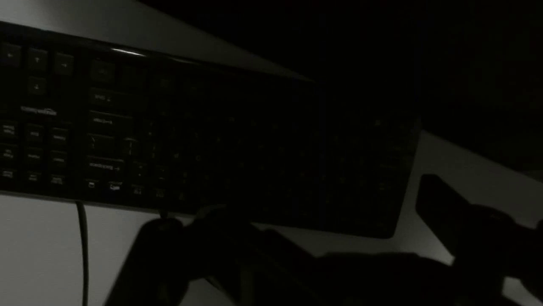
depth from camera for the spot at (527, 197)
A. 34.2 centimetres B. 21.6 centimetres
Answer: A
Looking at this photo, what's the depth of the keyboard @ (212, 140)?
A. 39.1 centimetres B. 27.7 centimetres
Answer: B
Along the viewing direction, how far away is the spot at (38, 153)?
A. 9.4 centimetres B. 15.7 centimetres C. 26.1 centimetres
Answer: C
